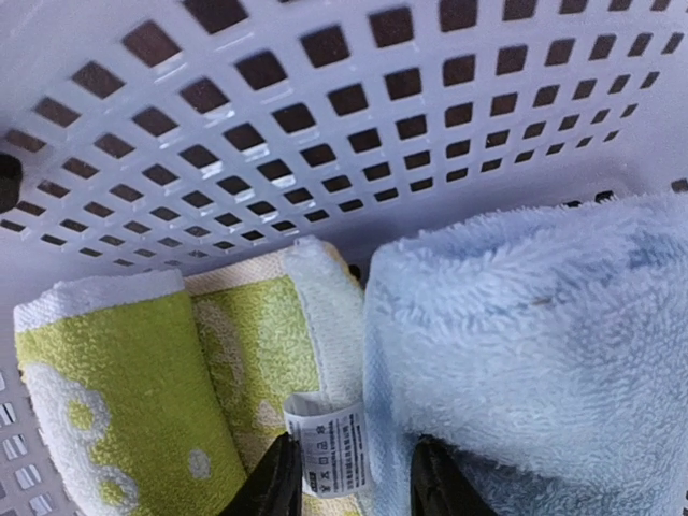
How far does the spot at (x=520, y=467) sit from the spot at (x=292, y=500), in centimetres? It comes to 6 cm.
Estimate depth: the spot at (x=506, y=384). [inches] That's 3 in.
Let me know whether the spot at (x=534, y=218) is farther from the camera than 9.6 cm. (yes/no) no
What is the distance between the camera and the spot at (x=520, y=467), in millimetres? Estimated at 72 mm.
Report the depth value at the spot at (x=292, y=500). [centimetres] 8 cm from the camera.
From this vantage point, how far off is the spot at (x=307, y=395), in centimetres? Estimated at 10 cm.
